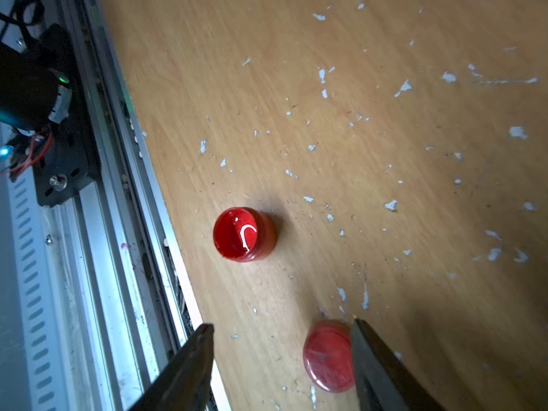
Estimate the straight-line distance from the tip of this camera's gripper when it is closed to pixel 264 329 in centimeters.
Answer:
6.9

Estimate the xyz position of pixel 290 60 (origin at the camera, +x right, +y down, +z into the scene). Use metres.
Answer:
(0.014, -0.109, 0.183)

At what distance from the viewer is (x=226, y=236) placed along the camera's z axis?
0.481 feet

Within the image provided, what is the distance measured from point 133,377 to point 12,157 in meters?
0.239

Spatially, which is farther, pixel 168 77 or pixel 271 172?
pixel 168 77

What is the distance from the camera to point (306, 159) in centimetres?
16.7

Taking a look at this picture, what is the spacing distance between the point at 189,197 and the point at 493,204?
20.5 cm

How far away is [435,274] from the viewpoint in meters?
0.133

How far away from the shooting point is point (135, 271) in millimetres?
196

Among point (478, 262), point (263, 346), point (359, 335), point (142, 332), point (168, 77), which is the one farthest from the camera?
point (168, 77)

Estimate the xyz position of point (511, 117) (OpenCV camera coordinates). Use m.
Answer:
(0.140, -0.048, 0.133)

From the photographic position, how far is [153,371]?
0.176 meters

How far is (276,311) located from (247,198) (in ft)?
0.256

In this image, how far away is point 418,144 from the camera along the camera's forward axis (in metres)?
0.146

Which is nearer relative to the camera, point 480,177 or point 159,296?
point 480,177

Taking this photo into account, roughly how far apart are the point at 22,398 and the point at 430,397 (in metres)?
0.315

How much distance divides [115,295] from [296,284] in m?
0.156

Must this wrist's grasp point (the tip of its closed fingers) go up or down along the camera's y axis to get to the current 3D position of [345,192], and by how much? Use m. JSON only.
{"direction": "up", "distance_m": 0.058}

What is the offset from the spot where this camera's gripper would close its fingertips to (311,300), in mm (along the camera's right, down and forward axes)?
(23, 8, 56)

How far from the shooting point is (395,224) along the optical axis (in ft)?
0.469

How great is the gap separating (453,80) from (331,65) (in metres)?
0.081

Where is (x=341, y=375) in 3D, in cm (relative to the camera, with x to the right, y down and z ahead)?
(3.8, 8.9, 13.0)

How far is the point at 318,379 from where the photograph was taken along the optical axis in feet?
0.438

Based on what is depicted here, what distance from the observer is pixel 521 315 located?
11.9 centimetres

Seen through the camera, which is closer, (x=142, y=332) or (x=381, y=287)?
(x=381, y=287)

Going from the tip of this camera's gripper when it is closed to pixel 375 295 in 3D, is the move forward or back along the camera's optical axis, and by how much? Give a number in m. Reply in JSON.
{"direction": "forward", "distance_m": 0.045}

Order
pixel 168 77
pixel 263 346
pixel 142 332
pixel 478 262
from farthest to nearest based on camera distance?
pixel 168 77
pixel 142 332
pixel 263 346
pixel 478 262
